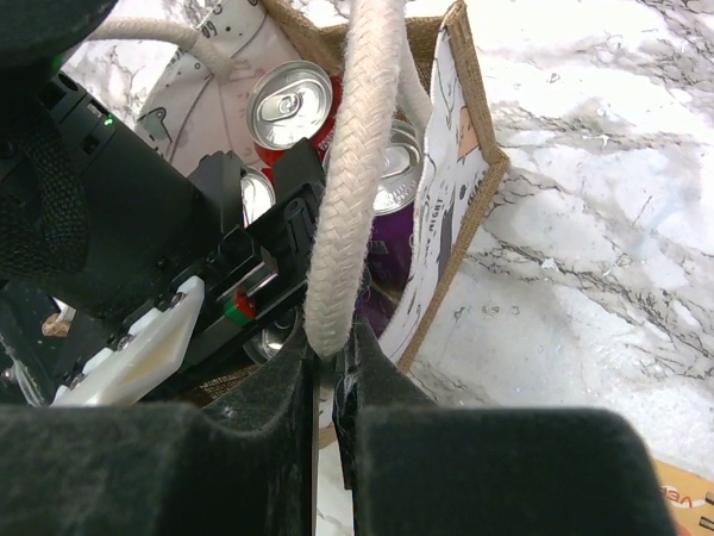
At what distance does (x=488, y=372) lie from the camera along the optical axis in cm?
30.2

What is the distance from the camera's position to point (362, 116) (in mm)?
96

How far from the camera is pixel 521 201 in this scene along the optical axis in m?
0.317

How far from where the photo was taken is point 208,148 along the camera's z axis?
281 millimetres

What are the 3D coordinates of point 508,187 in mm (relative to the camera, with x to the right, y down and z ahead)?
(104, -55, 322)

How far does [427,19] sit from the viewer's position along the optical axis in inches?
7.63

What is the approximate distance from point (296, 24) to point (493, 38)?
186 millimetres

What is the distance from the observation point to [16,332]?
0.455 metres

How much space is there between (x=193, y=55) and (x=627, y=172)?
27.0 centimetres

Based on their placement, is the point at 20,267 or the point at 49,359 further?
the point at 49,359

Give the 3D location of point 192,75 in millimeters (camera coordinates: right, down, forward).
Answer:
(-88, -103, 248)

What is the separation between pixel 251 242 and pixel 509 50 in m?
0.295

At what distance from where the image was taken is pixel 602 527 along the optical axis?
3.0 cm

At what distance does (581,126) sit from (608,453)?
1.079ft

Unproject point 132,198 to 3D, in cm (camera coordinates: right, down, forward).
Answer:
(-6.6, -2.1, 13.8)

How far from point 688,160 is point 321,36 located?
0.237 metres

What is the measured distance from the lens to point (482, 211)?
0.321 m

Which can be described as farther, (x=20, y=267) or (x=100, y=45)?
(x=100, y=45)

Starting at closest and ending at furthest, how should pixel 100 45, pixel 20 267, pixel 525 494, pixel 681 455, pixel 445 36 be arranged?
pixel 525 494 → pixel 20 267 → pixel 445 36 → pixel 681 455 → pixel 100 45

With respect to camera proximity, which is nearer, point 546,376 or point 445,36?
point 445,36

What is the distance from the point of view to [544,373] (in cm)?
29.1

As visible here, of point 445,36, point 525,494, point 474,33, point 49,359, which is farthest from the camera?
point 49,359

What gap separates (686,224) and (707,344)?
2.83 inches
